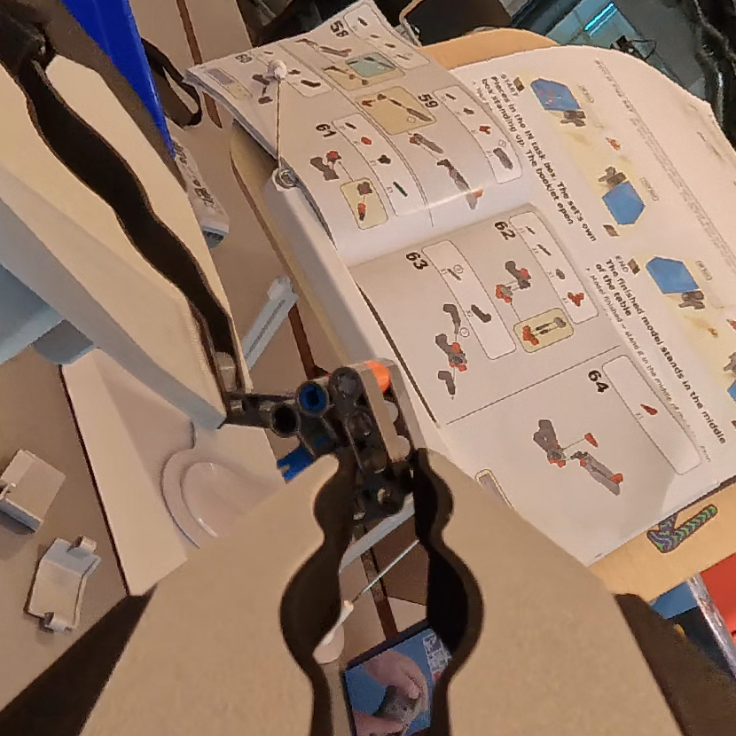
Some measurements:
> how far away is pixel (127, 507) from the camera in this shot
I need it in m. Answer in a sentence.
Pixel (127, 507) lies at roughly 0.401 m from the camera.
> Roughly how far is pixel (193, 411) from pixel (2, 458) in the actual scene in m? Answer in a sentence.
Measured in 3D, the distance from pixel (193, 411) to pixel (2, 458) is 0.254 m.
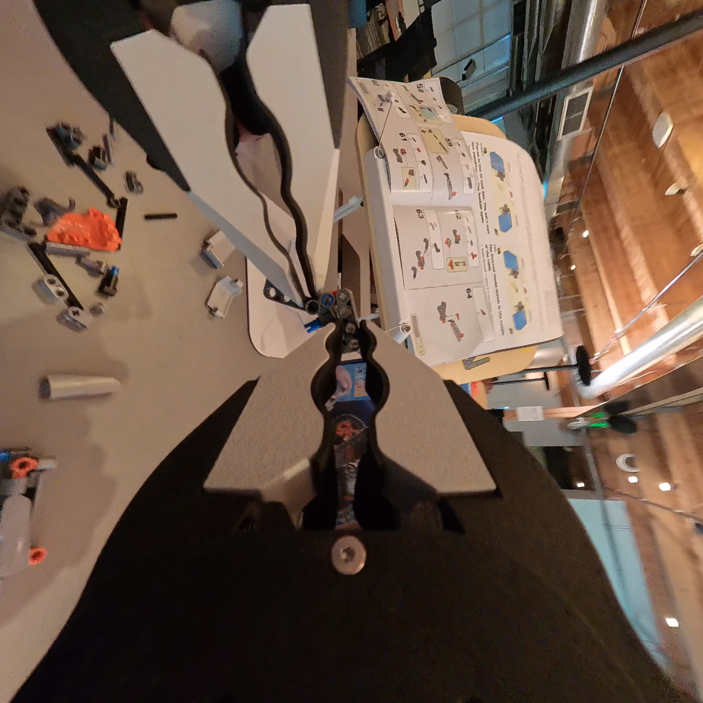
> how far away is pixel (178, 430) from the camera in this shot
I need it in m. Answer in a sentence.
Pixel (178, 430) lies at roughly 0.257 m from the camera.
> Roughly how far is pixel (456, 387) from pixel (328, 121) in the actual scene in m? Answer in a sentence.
Measured in 3D, the distance from pixel (456, 387) to pixel (328, 121) is 0.109 m.
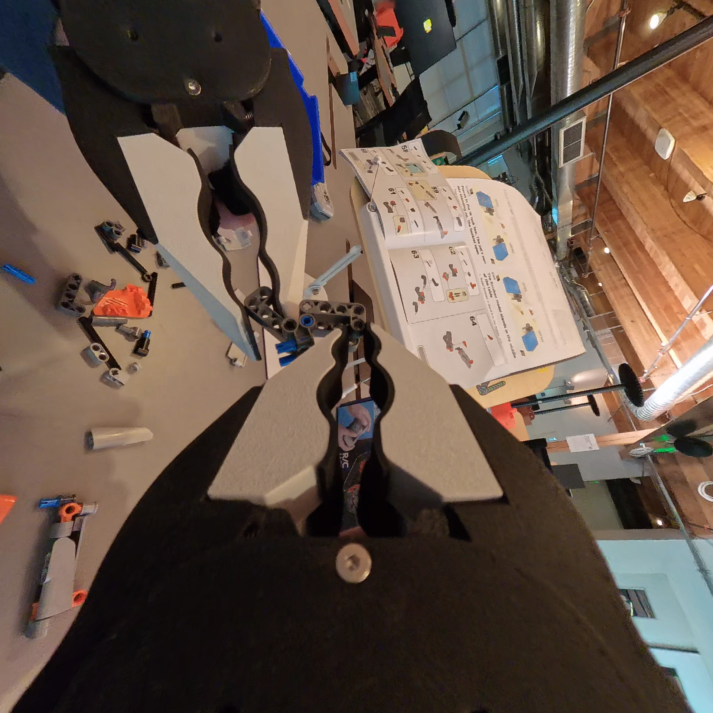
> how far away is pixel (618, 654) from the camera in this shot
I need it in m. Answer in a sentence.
Pixel (618, 654) lies at roughly 0.043 m from the camera.
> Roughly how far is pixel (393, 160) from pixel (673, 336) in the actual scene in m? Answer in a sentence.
Measured in 3D, the distance from pixel (393, 160) to pixel (673, 336) is 5.249 m.
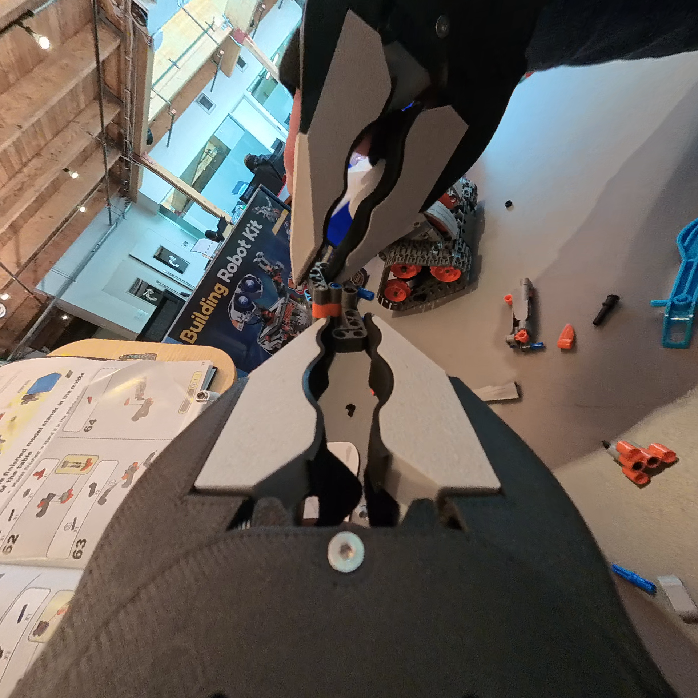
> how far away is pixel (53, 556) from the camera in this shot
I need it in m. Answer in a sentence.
Pixel (53, 556) lies at roughly 0.212 m from the camera.
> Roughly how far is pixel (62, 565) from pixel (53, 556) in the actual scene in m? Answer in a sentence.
Measured in 3D, the distance from pixel (62, 565) to pixel (53, 556) is 0.010 m.
